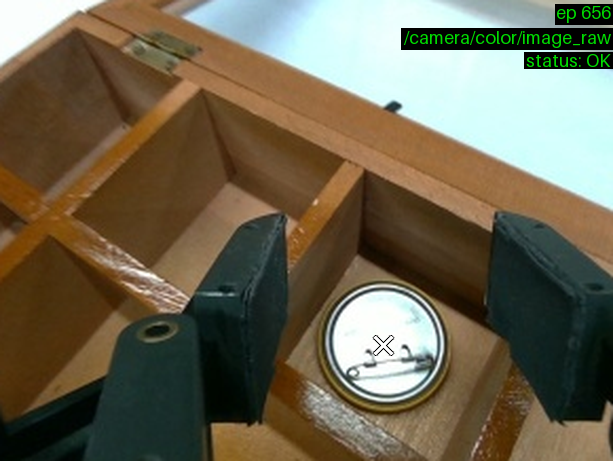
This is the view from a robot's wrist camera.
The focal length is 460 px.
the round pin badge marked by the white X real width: 4.1cm
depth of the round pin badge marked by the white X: 14.7cm
